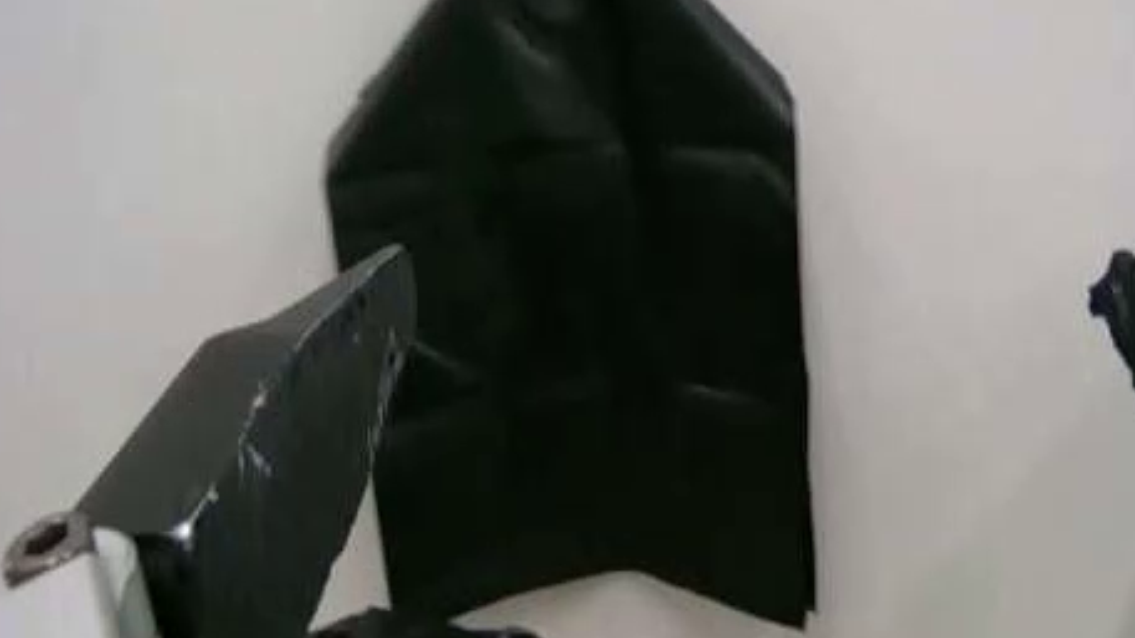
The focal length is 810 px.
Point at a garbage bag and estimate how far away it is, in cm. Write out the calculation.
Location: (572, 142)
Endpoints: (328, 184), (794, 160)
Size in the image = √((794 − 328)² + (184 − 160)²) = 467 px
True size ≈ 28.5 cm
Depth = focal length × true size ÷ size in the image = 810 × 28.5 ÷ 467 = 49.4 cm
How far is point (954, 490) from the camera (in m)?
0.564
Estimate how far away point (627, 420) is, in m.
0.543
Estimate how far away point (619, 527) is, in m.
0.564
